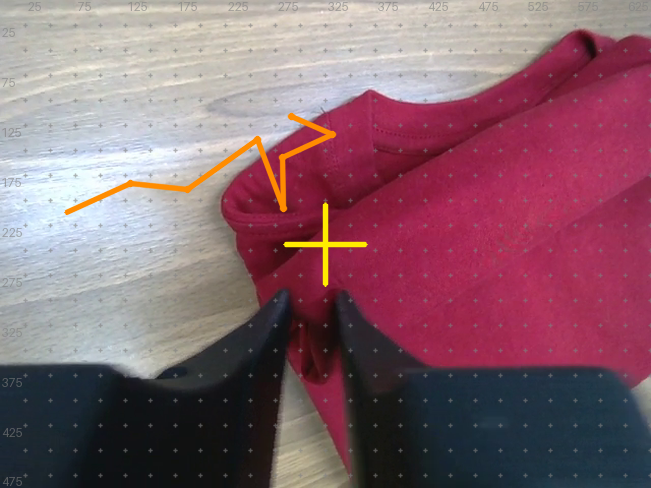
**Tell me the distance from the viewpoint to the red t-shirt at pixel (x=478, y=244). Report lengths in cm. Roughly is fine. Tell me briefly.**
Close to 16 cm.

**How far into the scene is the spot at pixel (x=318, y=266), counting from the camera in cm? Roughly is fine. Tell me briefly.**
Close to 15 cm.

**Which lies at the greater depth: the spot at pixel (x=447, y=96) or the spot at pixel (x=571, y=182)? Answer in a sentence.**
The spot at pixel (x=447, y=96) is further away.

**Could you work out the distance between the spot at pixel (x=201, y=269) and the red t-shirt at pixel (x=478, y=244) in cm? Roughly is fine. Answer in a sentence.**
The distance is about 12 cm.

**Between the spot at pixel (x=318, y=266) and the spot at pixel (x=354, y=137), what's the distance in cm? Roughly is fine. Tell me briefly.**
Looks like 7 cm.

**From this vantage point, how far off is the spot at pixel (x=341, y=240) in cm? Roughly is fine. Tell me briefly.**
Roughly 16 cm from the viewpoint.

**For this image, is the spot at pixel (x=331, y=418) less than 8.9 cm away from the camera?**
no

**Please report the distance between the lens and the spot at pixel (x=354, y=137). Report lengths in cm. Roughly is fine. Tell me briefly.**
Roughly 19 cm from the viewpoint.

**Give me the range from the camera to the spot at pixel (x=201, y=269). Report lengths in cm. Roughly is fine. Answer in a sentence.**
The depth is 19 cm.

